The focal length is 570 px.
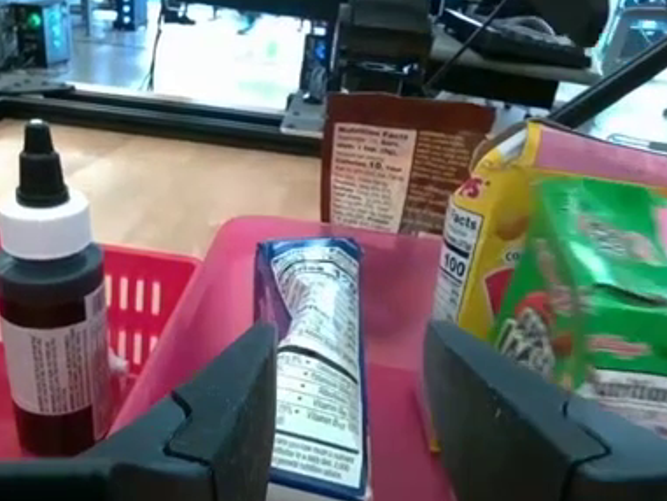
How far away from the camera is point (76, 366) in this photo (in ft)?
0.614

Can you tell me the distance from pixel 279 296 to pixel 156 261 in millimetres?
80

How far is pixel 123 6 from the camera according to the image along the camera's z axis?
192.69 inches

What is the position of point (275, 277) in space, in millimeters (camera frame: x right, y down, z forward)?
(-20, 9, 190)

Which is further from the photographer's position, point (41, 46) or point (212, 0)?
point (41, 46)

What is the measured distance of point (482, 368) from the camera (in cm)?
8.5

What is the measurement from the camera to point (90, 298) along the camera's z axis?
0.184 m

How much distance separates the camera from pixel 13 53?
3.844 m

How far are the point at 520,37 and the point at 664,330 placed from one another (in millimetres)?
833

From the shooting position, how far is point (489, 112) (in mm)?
271

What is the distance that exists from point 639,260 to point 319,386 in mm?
80

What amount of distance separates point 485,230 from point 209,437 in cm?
14.8

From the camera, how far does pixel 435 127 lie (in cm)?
27.7

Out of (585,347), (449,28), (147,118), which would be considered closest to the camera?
(585,347)

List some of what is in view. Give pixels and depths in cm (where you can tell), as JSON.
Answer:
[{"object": "blue-white box", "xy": [314, 358], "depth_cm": 14.6}, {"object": "green box", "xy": [641, 316], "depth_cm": 11.4}, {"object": "yellow box", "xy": [520, 221]}, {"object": "brown packet", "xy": [405, 158], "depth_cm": 28.4}, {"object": "small dark bottle", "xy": [53, 324], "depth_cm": 17.6}]

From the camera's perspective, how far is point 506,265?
195 millimetres

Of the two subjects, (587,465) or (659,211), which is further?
(659,211)

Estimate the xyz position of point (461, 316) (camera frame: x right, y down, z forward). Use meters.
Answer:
(0.045, 0.023, 0.207)
